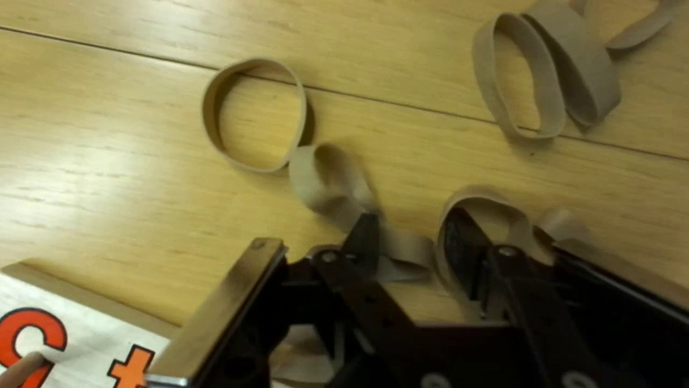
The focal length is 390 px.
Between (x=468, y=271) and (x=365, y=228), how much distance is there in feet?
0.129

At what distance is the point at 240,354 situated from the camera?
0.085 metres

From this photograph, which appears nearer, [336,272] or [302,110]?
[336,272]

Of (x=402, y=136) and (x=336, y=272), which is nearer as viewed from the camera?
(x=336, y=272)

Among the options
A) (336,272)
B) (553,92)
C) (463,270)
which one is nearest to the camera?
(336,272)

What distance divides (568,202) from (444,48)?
0.088 metres

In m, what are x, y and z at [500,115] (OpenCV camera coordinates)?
(0.065, -0.033, 0.163)

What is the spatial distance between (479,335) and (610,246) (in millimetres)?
130

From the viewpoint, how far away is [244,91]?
15.5cm

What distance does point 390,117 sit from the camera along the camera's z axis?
0.163 metres

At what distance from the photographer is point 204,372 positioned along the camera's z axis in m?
0.077

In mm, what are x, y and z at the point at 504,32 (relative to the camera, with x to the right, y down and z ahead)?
(66, -66, 162)

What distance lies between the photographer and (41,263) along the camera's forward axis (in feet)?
0.511

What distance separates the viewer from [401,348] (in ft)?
0.253

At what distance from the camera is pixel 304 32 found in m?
0.155

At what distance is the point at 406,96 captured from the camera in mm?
162

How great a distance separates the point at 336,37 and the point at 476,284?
0.107 metres
